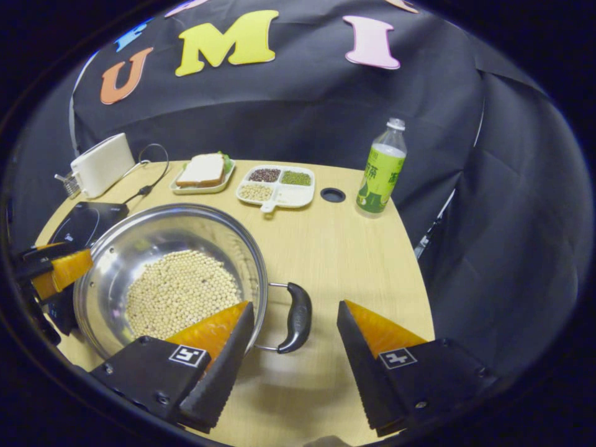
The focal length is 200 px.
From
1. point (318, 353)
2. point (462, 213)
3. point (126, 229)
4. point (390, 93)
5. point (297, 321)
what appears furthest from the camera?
point (462, 213)

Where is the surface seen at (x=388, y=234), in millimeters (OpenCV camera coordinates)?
(169, 23, 345)

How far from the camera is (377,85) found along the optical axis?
43.3 centimetres

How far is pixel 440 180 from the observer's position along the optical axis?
24.52 inches

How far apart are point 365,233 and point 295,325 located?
24.1cm

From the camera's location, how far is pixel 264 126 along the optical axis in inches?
22.53

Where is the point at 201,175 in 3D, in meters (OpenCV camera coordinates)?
(-0.220, -0.126, 0.410)

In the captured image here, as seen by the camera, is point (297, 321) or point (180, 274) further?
point (180, 274)

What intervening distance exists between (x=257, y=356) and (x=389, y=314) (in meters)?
0.181

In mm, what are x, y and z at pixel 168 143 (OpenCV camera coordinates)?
(-495, -355, 594)

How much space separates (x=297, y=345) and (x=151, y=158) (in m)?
0.850

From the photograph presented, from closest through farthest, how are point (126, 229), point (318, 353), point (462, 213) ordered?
point (318, 353)
point (126, 229)
point (462, 213)

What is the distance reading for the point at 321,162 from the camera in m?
0.660

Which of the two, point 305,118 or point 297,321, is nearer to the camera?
point 297,321

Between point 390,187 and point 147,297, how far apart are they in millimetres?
439

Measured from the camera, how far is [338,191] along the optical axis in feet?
1.456

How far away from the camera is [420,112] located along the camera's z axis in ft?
1.527

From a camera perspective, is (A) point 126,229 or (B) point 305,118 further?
(B) point 305,118

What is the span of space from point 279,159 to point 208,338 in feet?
2.165

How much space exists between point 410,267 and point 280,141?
22.09 inches

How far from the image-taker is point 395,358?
59 millimetres

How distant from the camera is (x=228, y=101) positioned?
1.653 ft

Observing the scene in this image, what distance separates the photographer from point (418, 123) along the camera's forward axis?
0.494 metres
